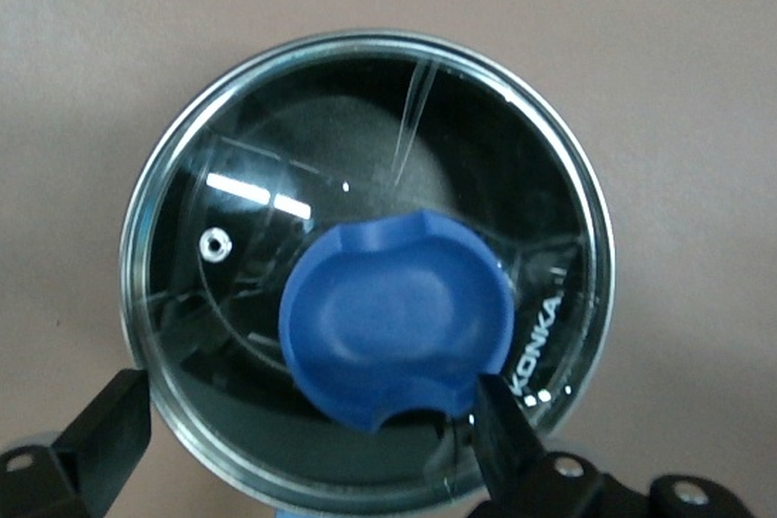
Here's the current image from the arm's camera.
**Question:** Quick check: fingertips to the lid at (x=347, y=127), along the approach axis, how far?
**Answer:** Around 0.096 m to go.

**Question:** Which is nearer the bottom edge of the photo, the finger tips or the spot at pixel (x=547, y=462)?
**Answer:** The spot at pixel (x=547, y=462) is nearer the bottom of the photo than the finger tips.

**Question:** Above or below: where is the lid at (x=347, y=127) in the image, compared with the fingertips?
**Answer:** In the image, the lid at (x=347, y=127) is above the fingertips.

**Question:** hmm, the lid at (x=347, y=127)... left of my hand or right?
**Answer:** Right!

